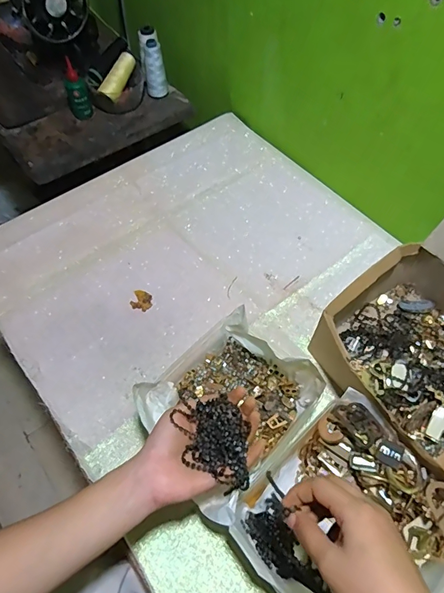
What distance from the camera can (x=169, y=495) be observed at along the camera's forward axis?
1.194 ft

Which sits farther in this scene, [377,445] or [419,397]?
[419,397]

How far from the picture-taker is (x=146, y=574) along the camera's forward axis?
0.452m

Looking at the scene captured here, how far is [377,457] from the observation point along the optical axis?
440 mm

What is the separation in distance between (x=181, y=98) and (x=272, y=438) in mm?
754

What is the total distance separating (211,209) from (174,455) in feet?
1.520

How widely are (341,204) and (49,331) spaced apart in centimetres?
53.9

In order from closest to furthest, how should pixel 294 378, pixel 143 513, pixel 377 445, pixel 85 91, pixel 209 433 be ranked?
1. pixel 143 513
2. pixel 209 433
3. pixel 377 445
4. pixel 294 378
5. pixel 85 91

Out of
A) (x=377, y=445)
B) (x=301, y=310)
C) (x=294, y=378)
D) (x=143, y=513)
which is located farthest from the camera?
(x=301, y=310)

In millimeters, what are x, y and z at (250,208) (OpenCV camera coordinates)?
(51, -157, 734)

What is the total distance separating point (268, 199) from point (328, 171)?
12.3cm

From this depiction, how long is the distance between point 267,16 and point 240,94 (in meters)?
0.168

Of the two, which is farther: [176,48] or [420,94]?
[176,48]

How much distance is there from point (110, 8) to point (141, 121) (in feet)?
1.401

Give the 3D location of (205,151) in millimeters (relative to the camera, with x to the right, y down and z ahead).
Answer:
(-32, -286, 805)

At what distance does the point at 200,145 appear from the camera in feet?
2.659

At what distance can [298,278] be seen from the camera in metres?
0.661

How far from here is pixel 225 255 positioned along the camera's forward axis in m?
0.687

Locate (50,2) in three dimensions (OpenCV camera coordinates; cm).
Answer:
(-32.3, -55.4, 77.0)

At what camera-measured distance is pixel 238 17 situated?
72.0cm

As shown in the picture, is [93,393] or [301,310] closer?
[93,393]

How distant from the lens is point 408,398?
525 mm

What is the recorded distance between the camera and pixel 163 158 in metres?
0.790
